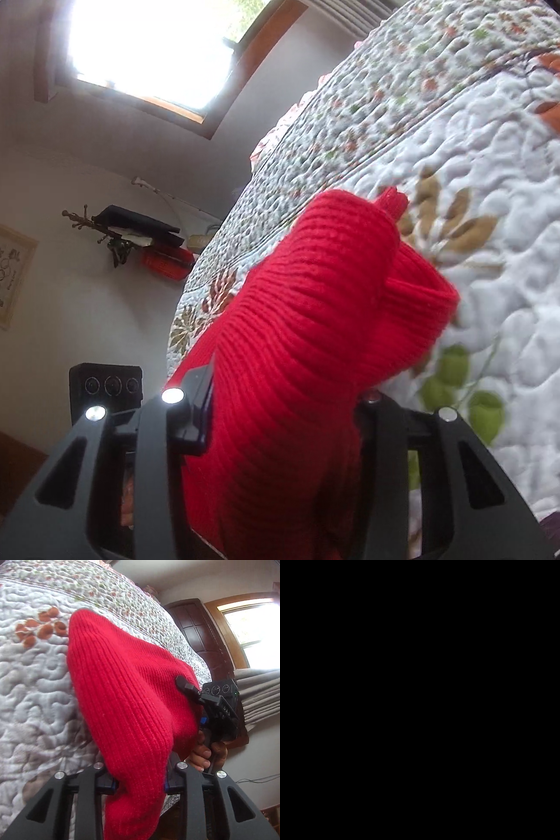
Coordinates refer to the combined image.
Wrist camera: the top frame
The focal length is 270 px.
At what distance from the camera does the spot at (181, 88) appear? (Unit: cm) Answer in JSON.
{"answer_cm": 160.3}
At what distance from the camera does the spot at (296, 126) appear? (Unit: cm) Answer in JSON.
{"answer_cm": 35.8}
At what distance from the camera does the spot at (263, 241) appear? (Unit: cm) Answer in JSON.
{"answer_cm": 39.4}
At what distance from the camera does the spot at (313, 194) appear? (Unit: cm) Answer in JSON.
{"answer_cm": 28.6}
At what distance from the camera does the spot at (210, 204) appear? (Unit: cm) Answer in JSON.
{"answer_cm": 272.9}
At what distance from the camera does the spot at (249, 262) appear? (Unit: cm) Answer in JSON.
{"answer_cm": 42.3}
